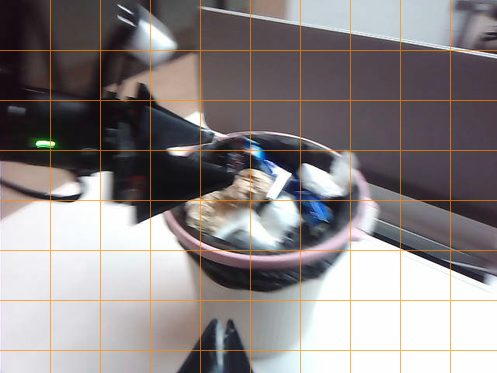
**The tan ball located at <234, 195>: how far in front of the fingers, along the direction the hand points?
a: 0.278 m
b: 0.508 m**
a

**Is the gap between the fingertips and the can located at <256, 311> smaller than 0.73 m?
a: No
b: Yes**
b

